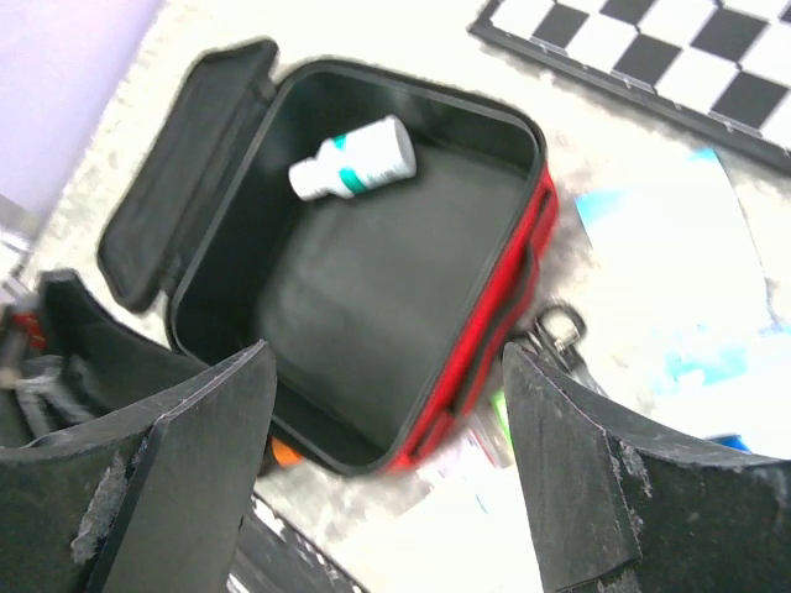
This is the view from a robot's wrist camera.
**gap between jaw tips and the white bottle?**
26.2cm

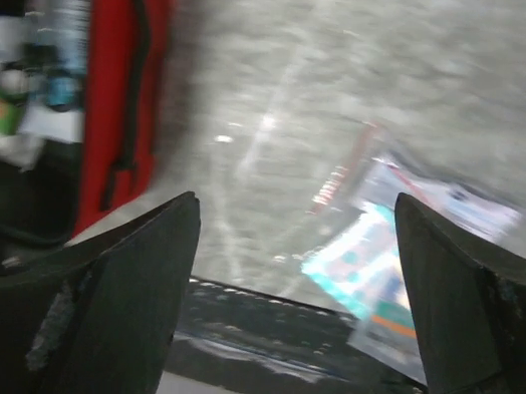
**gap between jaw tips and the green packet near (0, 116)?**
28.9cm

